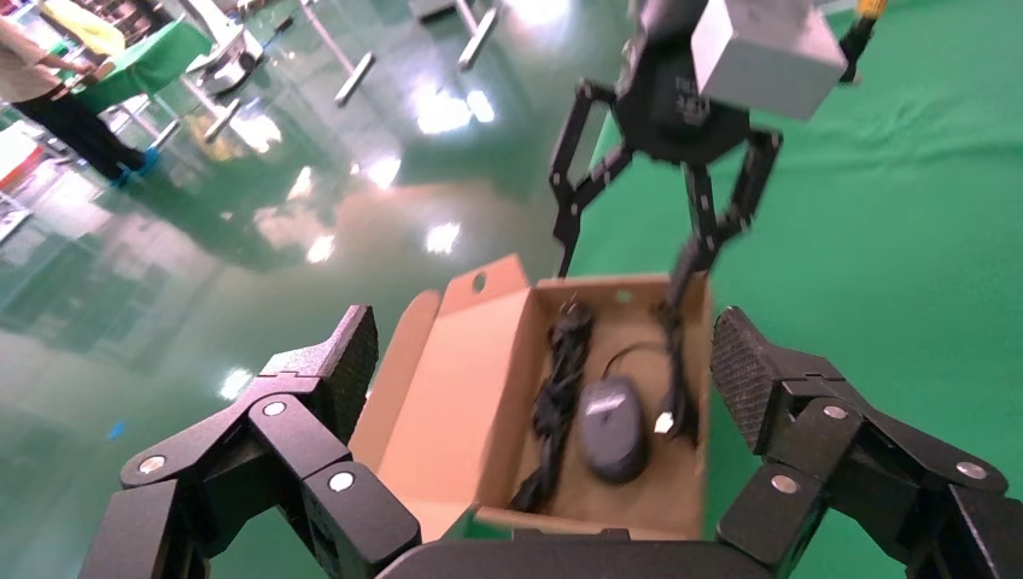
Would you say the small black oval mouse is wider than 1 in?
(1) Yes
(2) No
1
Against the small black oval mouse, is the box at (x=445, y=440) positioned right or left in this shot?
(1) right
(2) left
2
